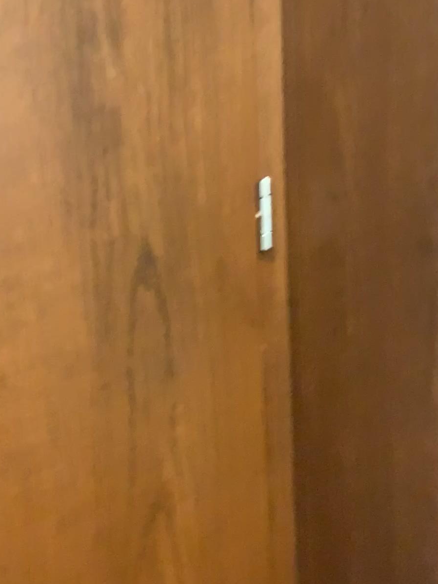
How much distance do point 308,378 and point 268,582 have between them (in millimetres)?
304

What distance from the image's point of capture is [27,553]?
0.90 meters

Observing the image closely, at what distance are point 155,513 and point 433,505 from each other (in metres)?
0.34

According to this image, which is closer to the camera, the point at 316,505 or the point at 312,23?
the point at 312,23

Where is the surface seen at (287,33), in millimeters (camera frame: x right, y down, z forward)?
(82, -311, 950)

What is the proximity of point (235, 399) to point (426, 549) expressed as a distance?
0.94 feet

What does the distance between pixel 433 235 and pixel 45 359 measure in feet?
1.45

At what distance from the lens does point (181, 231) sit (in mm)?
938

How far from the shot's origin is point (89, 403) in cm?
91

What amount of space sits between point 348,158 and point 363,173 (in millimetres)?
26

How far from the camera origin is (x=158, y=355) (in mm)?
941

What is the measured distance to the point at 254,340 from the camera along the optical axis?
1.00 metres

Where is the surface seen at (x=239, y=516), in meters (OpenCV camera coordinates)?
(0.03, 0.29, 1.01)

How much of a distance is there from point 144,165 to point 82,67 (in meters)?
0.13

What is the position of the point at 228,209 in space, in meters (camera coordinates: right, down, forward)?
(0.01, -0.10, 0.96)

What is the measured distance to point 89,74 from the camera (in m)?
0.87

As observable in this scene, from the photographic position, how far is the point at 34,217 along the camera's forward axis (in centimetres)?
86

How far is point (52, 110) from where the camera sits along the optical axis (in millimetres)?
858

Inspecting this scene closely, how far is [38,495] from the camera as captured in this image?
90 centimetres
